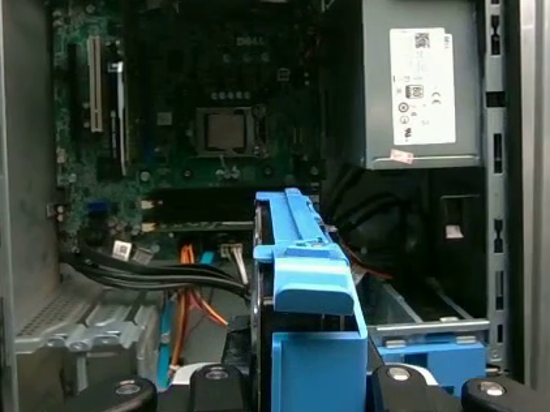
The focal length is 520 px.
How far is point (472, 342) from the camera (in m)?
0.34
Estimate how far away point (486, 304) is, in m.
0.34
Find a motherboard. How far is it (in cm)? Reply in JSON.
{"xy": [187, 95], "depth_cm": 47.4}
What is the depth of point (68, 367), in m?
0.34
